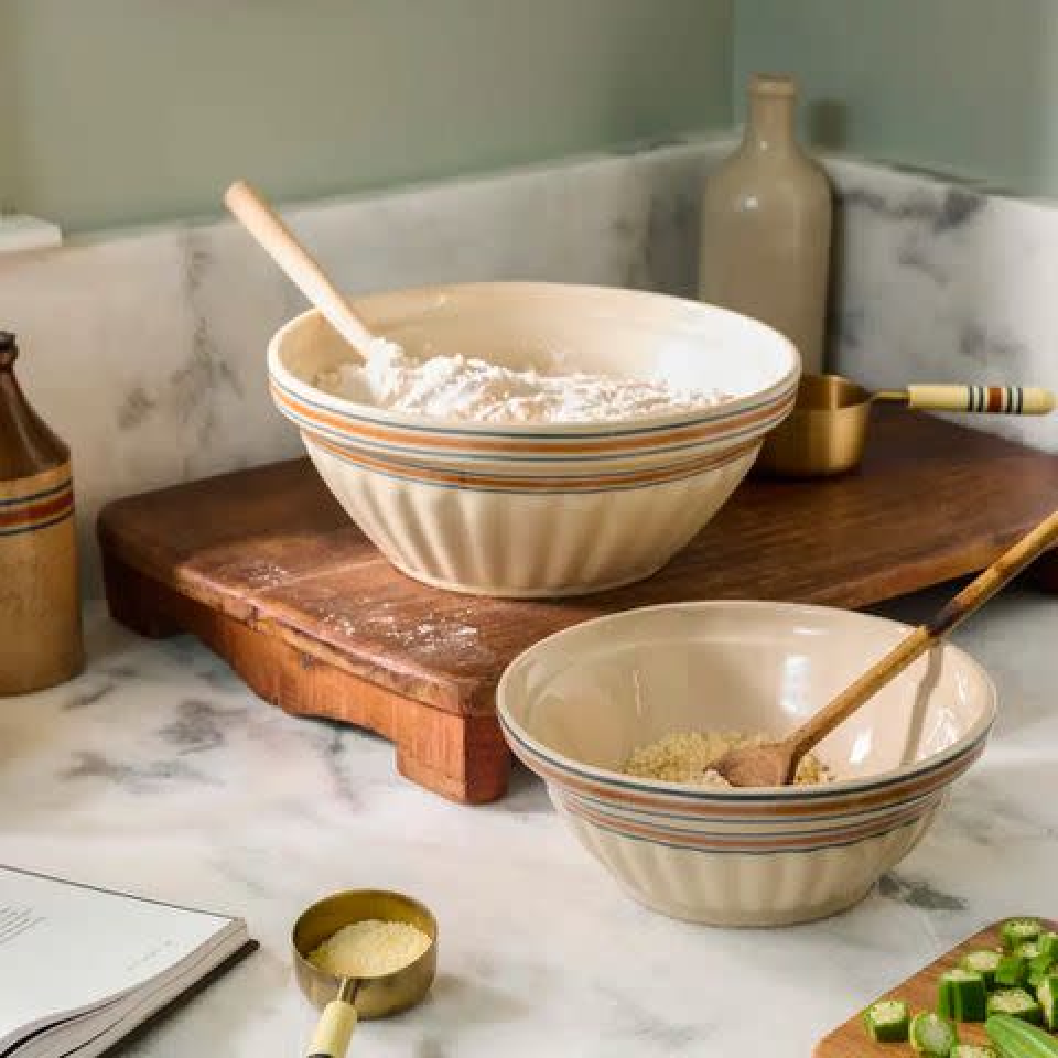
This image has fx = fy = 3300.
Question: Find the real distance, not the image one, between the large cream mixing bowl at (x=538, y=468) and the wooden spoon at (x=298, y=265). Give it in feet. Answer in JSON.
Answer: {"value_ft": 0.8}

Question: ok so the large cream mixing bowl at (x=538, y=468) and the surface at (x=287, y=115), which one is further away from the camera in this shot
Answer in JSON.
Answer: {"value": "surface at (x=287, y=115)"}

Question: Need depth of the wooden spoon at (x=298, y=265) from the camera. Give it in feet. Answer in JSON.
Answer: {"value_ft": 6.4}

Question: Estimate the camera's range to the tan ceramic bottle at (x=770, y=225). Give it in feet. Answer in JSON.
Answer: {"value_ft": 7.2}

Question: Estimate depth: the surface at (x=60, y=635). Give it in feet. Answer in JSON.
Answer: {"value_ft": 6.3}

